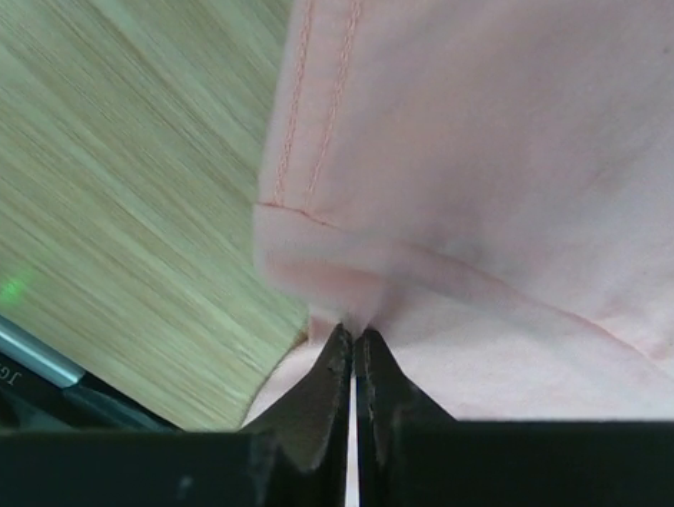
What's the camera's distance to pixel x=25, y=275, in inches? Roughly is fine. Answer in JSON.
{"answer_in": 6}
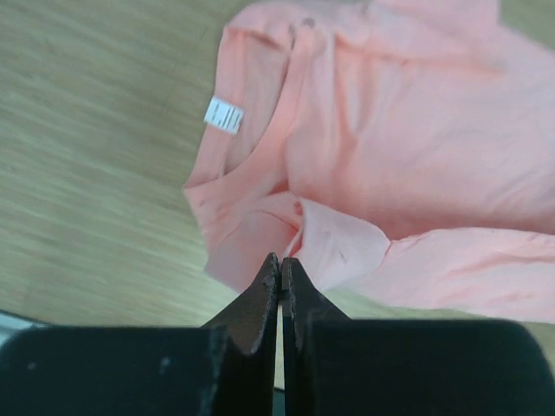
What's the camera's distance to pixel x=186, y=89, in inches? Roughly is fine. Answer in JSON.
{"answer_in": 15}
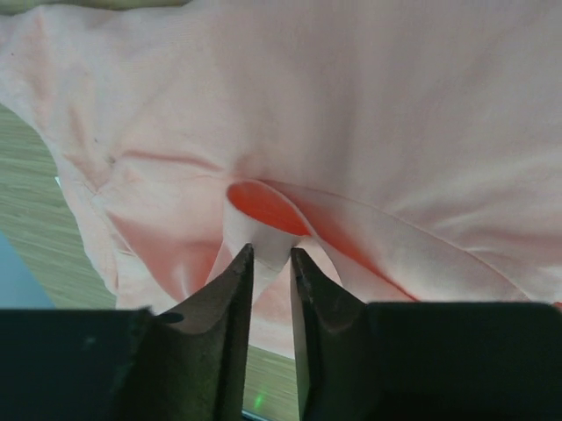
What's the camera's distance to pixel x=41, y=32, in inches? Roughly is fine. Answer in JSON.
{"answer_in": 6}
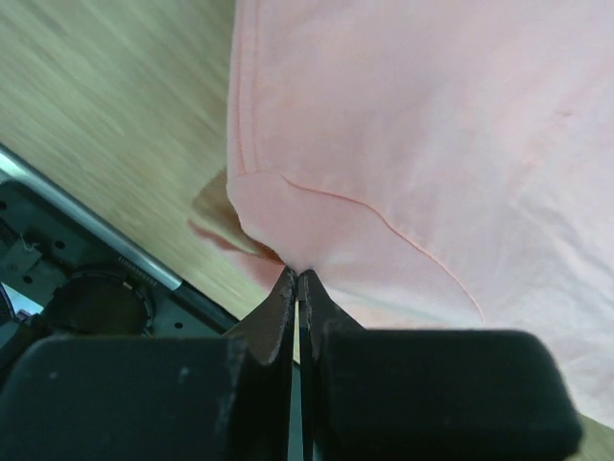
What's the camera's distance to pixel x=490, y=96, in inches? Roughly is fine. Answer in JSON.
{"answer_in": 9}
